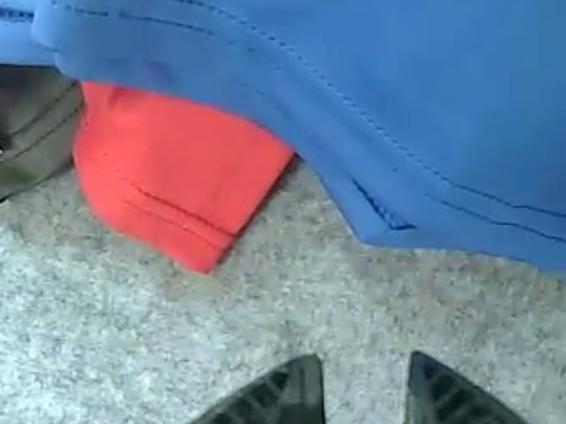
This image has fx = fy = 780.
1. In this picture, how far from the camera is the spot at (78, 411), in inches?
Approx. 11.1 inches
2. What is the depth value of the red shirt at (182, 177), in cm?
Approx. 23.3 centimetres
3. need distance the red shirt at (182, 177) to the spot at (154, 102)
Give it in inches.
Approx. 1.0 inches
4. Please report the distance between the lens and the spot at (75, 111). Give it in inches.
Approx. 9.9 inches
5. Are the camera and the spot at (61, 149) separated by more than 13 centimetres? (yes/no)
Yes
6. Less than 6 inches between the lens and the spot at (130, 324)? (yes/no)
No
